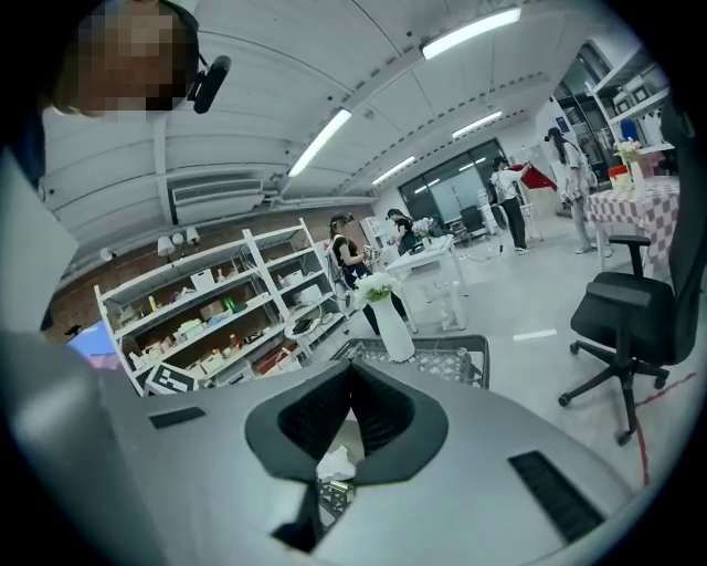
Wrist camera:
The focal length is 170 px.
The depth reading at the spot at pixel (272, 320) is 2.59 m.
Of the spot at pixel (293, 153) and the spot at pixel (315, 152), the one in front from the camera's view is the spot at pixel (315, 152).
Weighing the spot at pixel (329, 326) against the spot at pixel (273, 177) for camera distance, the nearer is the spot at pixel (273, 177).
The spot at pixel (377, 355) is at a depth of 0.65 m.
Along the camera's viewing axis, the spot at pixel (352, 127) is 2.12 m out.
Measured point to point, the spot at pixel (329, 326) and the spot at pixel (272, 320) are 0.98 m apart.
